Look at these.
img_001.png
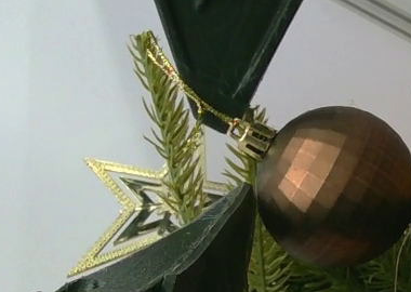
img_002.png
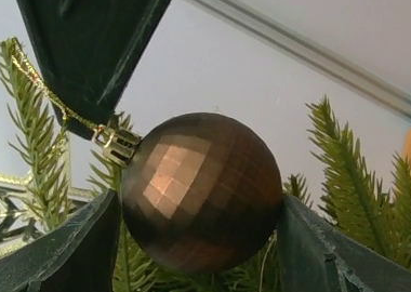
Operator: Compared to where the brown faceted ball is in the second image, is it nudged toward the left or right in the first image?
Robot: Right
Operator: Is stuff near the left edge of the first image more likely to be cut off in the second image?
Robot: Yes
